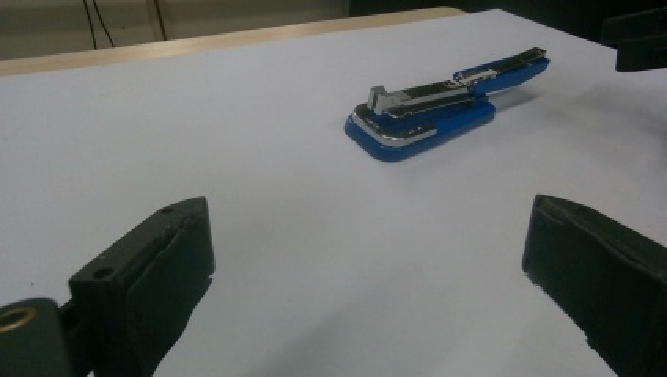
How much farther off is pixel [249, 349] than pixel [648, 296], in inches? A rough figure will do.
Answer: 3 in
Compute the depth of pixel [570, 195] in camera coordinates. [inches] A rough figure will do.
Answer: 9 in
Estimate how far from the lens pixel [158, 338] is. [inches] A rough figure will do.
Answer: 3 in
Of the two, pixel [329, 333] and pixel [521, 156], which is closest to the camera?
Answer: Pixel [329, 333]
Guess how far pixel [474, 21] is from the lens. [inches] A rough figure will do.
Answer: 20 in
